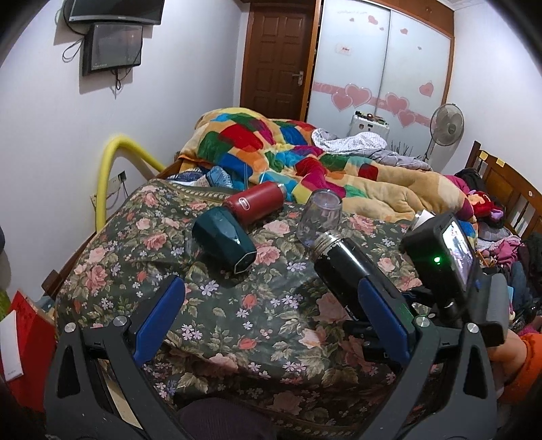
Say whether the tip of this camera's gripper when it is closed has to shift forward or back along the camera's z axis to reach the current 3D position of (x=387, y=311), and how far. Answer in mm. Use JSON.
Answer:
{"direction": "back", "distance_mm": 55}

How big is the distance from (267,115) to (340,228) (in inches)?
102.63

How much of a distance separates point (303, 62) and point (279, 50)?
34.9cm

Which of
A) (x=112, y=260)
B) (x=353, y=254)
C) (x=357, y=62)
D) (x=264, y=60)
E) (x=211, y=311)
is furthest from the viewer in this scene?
(x=264, y=60)

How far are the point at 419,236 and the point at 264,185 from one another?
0.986 ft

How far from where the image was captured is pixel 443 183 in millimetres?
597

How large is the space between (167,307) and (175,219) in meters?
0.396

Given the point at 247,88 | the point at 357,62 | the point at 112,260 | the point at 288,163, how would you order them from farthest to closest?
the point at 247,88, the point at 357,62, the point at 288,163, the point at 112,260

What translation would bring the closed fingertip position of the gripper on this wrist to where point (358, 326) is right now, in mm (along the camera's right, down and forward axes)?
(88, 74, 45)

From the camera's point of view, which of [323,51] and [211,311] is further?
[323,51]

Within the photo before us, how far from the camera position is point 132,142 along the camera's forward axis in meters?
1.020

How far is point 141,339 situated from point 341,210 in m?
0.308

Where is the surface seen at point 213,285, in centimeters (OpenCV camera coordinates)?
(-8.2, 9.5, 27.8)

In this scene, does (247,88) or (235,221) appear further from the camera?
(247,88)

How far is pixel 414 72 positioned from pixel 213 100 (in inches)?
86.84

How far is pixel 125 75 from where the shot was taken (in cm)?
76.8

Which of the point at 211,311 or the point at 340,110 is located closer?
the point at 211,311

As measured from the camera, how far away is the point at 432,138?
1.410 meters

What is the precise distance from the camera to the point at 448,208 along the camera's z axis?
58.5 cm

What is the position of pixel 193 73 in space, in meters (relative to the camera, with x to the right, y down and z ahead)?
(-0.705, -1.304, 1.456)

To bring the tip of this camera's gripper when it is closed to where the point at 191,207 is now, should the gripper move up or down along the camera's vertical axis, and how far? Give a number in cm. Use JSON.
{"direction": "up", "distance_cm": 6.4}

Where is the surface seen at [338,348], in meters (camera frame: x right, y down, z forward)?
(0.085, 0.164, 0.216)

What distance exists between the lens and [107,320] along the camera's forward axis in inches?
9.55

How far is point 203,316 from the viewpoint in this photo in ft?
0.784

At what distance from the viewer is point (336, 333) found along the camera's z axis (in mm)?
231

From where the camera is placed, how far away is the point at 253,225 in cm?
38.1

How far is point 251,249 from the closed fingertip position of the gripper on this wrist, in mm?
150
